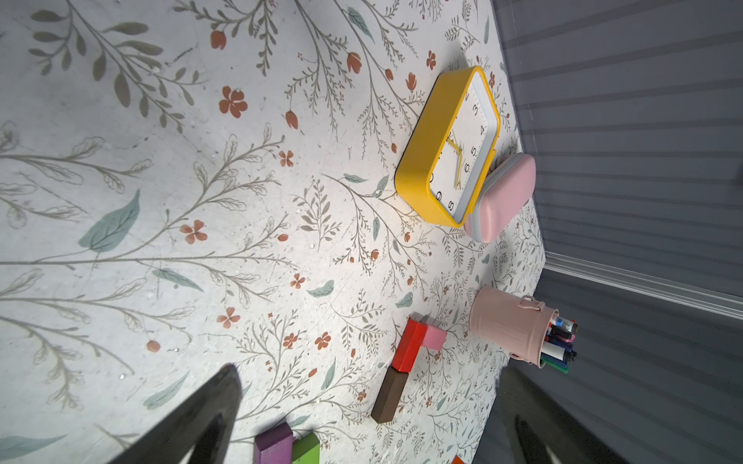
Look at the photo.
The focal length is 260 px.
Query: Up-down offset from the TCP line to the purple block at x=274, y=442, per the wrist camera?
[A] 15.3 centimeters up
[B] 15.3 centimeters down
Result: [B]
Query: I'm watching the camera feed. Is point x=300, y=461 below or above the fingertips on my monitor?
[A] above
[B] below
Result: [B]
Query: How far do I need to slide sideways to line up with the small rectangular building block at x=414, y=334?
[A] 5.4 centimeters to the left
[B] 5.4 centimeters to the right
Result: [B]
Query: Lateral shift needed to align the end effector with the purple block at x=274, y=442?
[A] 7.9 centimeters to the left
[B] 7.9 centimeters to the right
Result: [A]
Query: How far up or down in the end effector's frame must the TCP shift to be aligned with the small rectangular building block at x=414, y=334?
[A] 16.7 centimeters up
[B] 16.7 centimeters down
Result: [B]
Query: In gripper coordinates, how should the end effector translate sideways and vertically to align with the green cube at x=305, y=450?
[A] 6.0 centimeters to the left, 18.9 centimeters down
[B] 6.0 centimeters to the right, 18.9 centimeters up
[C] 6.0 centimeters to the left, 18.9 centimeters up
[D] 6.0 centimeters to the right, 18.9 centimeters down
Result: [A]
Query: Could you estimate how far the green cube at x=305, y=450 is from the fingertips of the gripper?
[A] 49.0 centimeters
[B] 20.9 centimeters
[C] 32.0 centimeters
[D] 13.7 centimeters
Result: [B]
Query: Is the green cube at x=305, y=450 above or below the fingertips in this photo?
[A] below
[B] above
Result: [A]
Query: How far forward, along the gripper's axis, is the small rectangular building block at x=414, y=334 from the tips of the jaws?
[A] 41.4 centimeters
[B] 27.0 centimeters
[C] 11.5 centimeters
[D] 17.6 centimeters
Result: [D]
